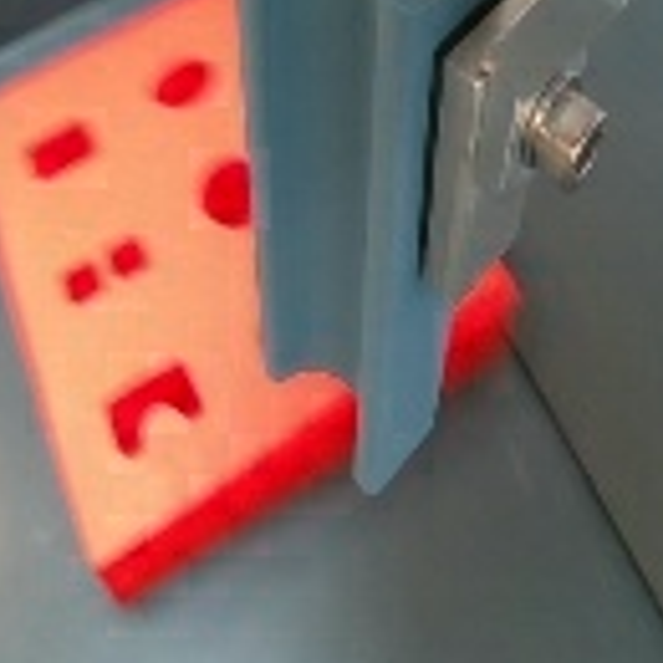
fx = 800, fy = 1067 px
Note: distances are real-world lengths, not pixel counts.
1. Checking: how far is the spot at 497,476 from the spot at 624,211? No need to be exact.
0.12 meters.
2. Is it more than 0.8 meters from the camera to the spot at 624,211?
No.
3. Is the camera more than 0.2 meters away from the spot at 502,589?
Yes.
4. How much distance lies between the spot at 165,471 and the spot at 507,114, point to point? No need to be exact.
0.29 meters.
